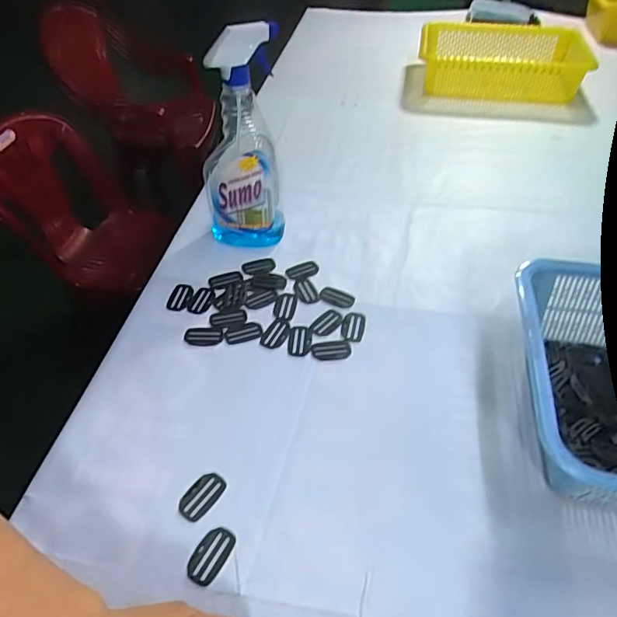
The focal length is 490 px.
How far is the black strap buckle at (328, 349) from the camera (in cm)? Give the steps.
Edge pixels: (310, 352), (351, 349)
True size ≈ 4.9 cm
Size in pixels = √((351 - 310)² + (352 - 349)²) = 41 px
Distance from the camera = focal length × true size / size in pixels = 490 × 4.9 / 41 = 58.6 cm
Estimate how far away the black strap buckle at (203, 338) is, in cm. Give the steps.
Edge pixels: (183, 337), (223, 337)
True size ≈ 4.8 cm
Size in pixels = 223 - 183 = 40 px
Distance from the camera = focal length × true size / size in pixels = 490 × 4.8 / 40 = 58.8 cm
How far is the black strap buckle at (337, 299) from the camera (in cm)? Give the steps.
Edge pixels: (319, 292), (353, 303)
True size ≈ 4.8 cm
Size in pixels = √((353 - 319)² + (303 - 292)²) = 36 px
Distance from the camera = focal length × true size / size in pixels = 490 × 4.8 / 36 = 65.3 cm
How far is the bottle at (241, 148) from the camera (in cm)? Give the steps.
Edge pixels: (238, 23), (247, 248)
True size ≈ 29.8 cm
Size in pixels = √((247 - 238)² + (248 - 23)²) = 225 px
Distance from the camera = focal length × true size / size in pixels = 490 × 29.8 / 225 = 64.9 cm
